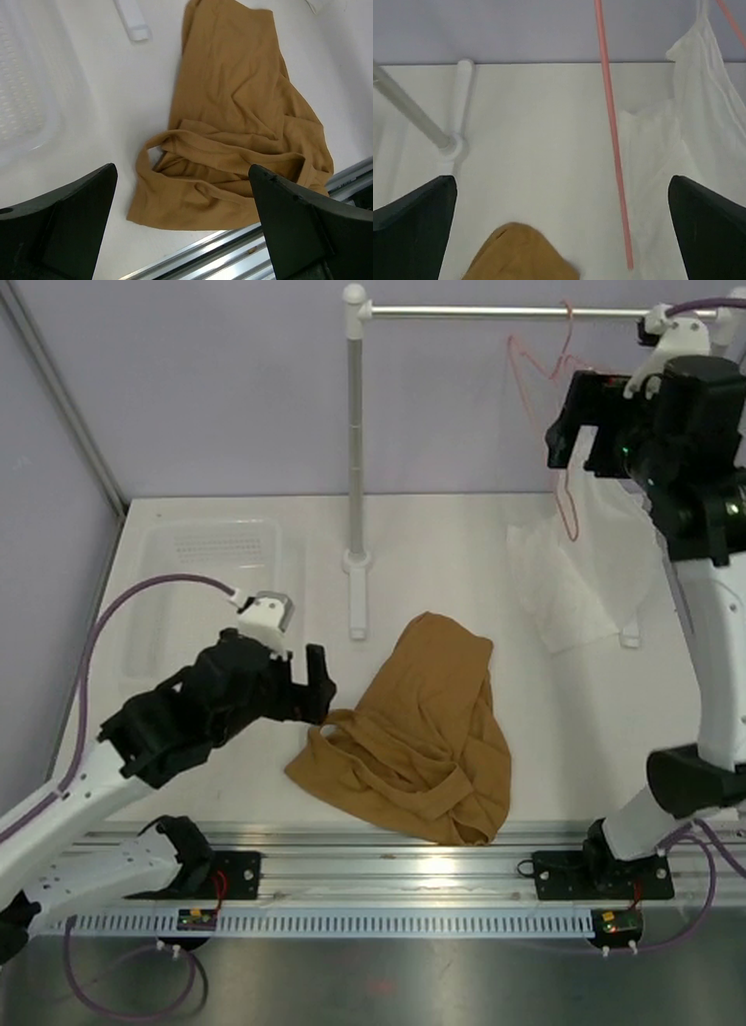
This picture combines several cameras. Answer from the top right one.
Sideways, where's the white strappy garment near (706, 120) compared to the fingertips? Give it in cm. Just about 18.8 centimetres to the right.
Quick check: fingertips to the white strappy garment near (706, 120), along the approach axis, how far? Give it in cm. Still 25.0 centimetres.
